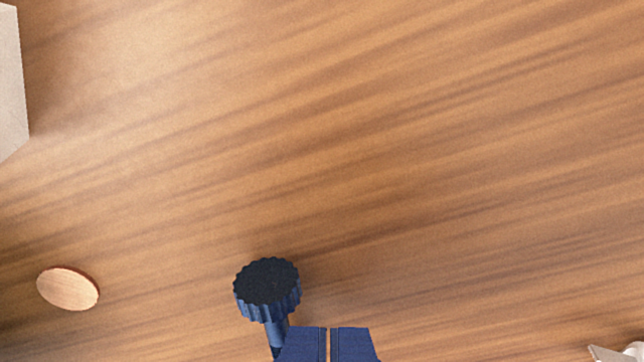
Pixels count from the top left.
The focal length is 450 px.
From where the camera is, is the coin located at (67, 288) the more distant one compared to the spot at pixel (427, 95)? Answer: Yes.
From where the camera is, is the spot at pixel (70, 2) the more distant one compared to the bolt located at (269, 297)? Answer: No.
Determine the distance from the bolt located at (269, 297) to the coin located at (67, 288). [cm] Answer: 7.0cm.
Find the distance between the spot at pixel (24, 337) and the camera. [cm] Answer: 16.1cm.
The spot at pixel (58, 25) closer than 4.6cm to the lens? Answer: No.
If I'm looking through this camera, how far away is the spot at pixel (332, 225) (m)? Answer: 0.129m.
